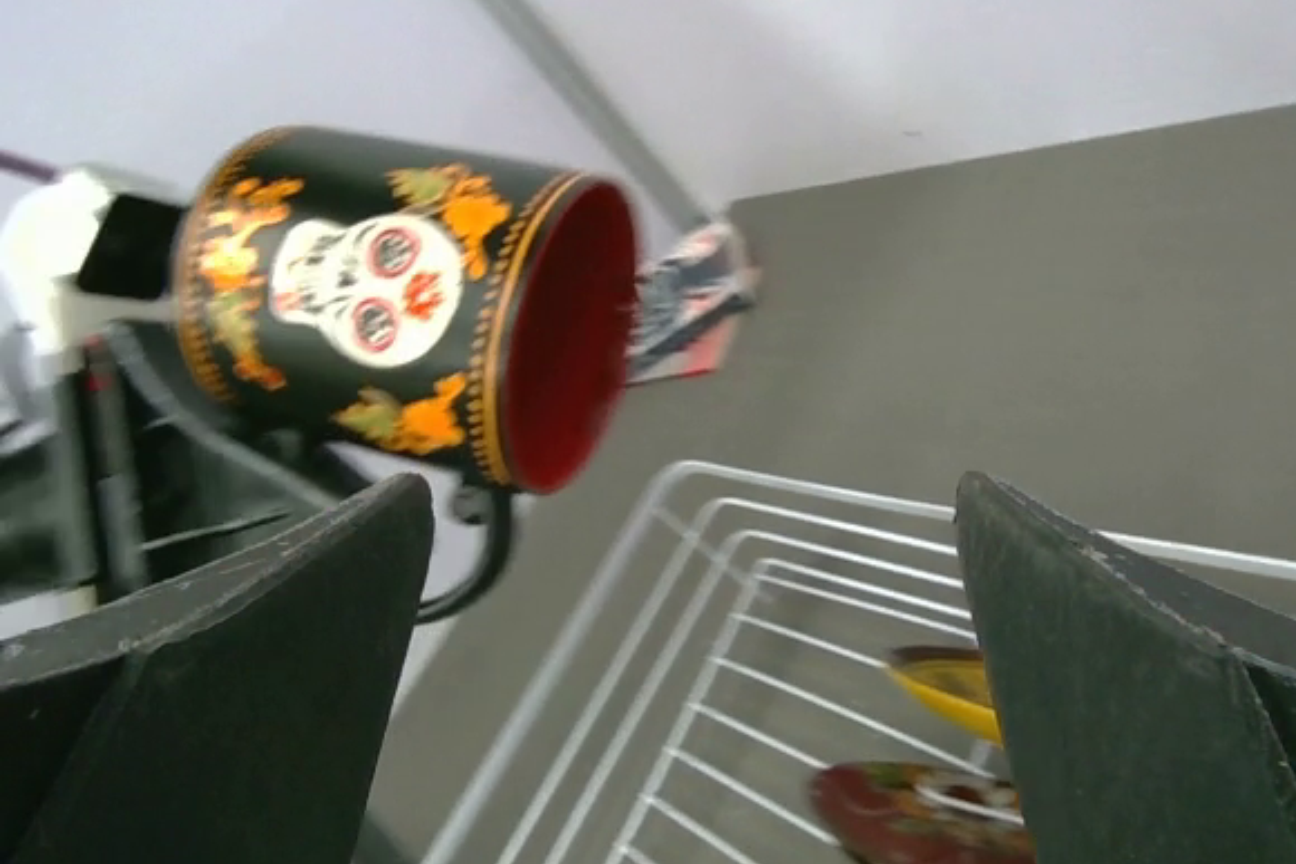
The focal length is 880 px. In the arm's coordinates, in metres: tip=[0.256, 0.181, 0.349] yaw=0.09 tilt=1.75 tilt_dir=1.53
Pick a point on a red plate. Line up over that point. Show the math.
Red plate: pixel (906, 820)
Where the gripper would land: below the picture
Offset right in the picture ≈ -0.066 m
Offset up in the picture ≈ 0.053 m
Picture right, in the arm's axes = (cos(yaw), sin(yaw)) = (cos(0.09), sin(0.09)) = (0.996, 0.090)
Picture up, in the arm's axes = (-sin(yaw), cos(yaw)) = (-0.090, 0.996)
Move = offset right · picture right + offset up · picture up = -0.066 · (0.996, 0.090) + 0.053 · (-0.090, 0.996) = (-0.071, 0.047) m
New position = tip + move = (0.256, 0.181) + (-0.071, 0.047) = (0.185, 0.228) m
Length of the move = √((-0.071)² + 0.047²) = 0.085 m
Lined up before the move (within 0.02 m)? 0.085 ≥ 0.02, so no
